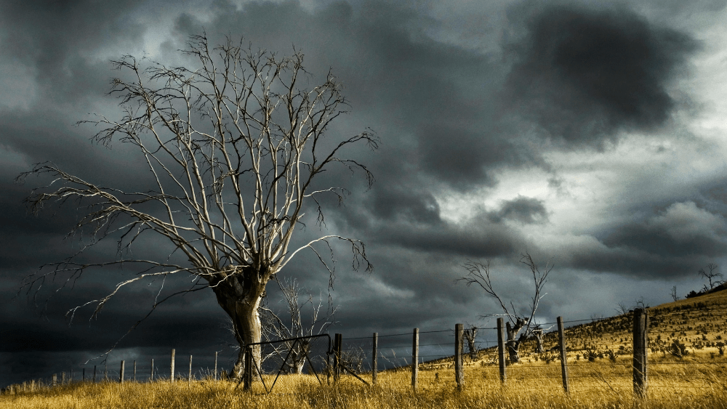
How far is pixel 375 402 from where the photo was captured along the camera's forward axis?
920 cm

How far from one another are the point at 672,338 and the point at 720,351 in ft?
48.2

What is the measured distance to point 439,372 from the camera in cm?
2291

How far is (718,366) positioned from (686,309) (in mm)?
50793

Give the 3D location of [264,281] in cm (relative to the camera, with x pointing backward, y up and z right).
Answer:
(-1703, -270, -345)

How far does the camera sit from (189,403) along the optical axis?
1175cm

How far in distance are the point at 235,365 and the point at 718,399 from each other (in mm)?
14572

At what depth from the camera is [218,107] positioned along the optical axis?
1889 cm

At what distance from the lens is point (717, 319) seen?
154ft

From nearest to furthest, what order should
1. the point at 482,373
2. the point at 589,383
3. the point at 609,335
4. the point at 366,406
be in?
the point at 366,406 < the point at 589,383 < the point at 482,373 < the point at 609,335

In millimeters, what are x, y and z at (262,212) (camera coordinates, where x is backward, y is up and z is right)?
(-17484, -288, -3620)

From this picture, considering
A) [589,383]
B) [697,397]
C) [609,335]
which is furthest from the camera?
[609,335]

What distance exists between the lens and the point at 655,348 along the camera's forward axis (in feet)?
93.3

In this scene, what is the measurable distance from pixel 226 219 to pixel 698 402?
15.0 m

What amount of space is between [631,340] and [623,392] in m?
34.9

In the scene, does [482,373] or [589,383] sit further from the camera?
[482,373]

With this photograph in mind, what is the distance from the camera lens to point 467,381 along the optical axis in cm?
1295

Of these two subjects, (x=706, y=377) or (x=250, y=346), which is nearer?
(x=706, y=377)

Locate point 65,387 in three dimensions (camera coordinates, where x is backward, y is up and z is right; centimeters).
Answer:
(-2002, -754, -1228)

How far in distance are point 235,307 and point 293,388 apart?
4.89 meters

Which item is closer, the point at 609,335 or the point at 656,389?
the point at 656,389

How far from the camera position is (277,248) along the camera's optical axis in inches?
704

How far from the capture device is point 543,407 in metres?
7.47
